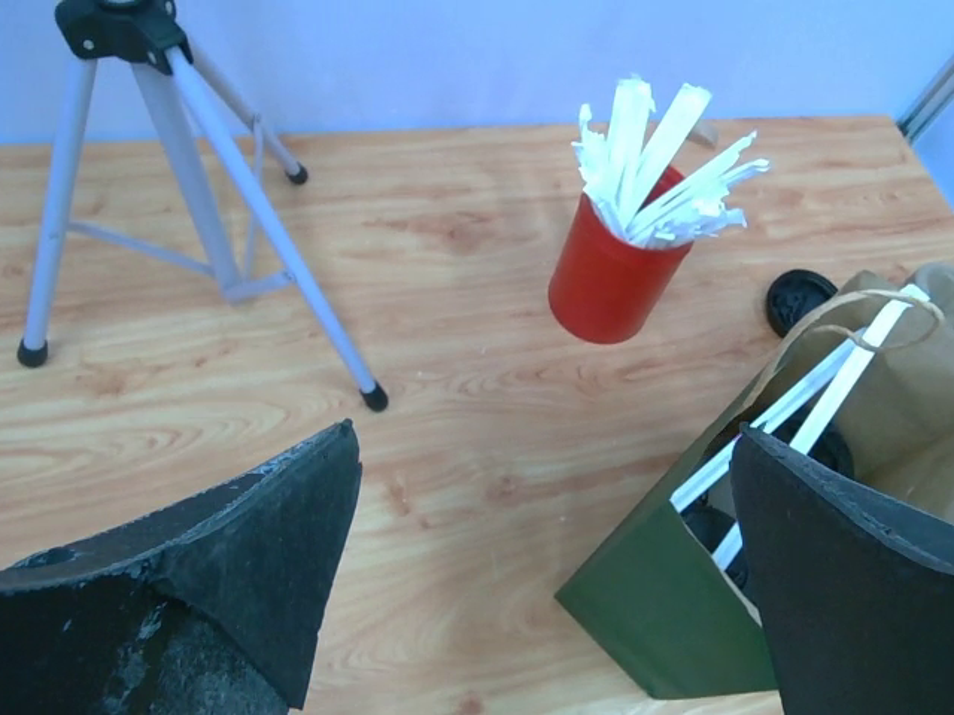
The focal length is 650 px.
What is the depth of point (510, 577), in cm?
52.4
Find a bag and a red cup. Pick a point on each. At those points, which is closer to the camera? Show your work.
Bag: at (652, 596), depth ≈ 36.7 cm
Red cup: at (611, 276), depth ≈ 55.1 cm
Comparison: 36.7 < 55.1
Closer: bag
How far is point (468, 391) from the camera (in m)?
0.595
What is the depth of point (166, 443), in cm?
51.7
